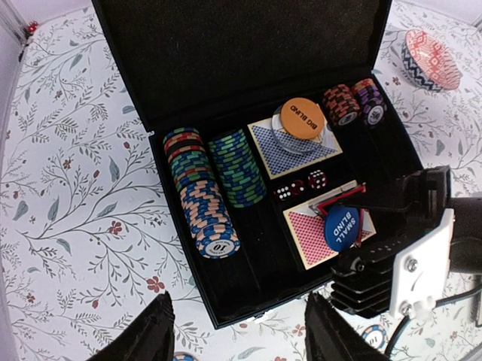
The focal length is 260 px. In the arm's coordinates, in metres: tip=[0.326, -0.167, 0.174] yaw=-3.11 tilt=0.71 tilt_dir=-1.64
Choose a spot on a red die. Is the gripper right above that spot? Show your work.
Red die: pixel (317, 178)
Going straight down, the gripper lands at: (226, 268)
Gap right in the picture ≈ 0.094 m
Gap up in the picture ≈ 0.090 m
Picture right, in the arm's axes = (cos(yaw), sin(yaw)) = (cos(-3.11), sin(-3.11)) = (-1.000, -0.032)
Picture up, in the arm's axes = (-sin(yaw), cos(yaw)) = (0.032, -1.000)
Move = gap right · picture right + gap up · picture up = 0.094 · (-1.000, -0.032) + 0.090 · (0.032, -1.000) = (-0.091, -0.093) m
Target = tip + move = (0.326, -0.167) + (-0.091, -0.093) = (0.235, -0.260) m
Length of the move = √((-0.091)² + (-0.093)²) = 0.130 m
Lined up (within 0.02 m)? 0.130 ≥ 0.02, so no
